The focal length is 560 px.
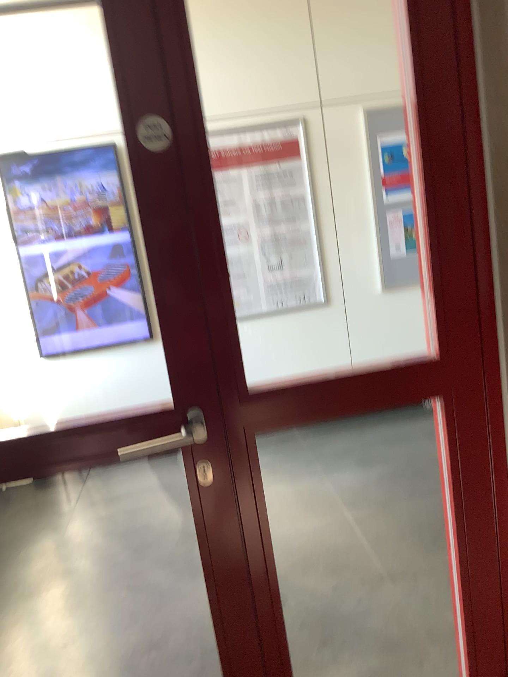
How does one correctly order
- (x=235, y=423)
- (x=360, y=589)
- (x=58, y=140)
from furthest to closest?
(x=58, y=140)
(x=360, y=589)
(x=235, y=423)

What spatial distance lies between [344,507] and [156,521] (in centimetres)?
100

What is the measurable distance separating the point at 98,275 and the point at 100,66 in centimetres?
128

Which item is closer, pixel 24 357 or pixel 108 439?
pixel 108 439

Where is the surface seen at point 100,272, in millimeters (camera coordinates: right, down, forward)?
(-988, -410, 3604)

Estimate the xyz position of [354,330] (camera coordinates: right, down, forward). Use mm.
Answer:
(694, -41, 3930)

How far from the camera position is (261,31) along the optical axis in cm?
356

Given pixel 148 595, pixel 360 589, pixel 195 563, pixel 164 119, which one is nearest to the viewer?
pixel 164 119

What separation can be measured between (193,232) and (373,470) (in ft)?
8.14

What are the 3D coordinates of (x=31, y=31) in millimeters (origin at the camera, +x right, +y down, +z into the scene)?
(-1335, -1823, 3369)

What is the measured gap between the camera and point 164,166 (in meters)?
1.03

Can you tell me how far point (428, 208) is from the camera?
1.12m

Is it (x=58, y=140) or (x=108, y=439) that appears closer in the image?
(x=108, y=439)

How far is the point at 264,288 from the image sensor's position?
3814 millimetres

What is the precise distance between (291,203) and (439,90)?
2.69 meters

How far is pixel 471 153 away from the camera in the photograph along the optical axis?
43.7 inches

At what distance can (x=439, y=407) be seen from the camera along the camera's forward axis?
119 centimetres

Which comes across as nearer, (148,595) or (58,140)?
(148,595)

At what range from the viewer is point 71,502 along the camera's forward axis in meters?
3.36

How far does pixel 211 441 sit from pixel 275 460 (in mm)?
2499

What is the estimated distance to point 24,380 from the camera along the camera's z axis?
3.68 m

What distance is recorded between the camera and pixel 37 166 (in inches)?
137

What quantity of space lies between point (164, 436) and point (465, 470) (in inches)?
25.5
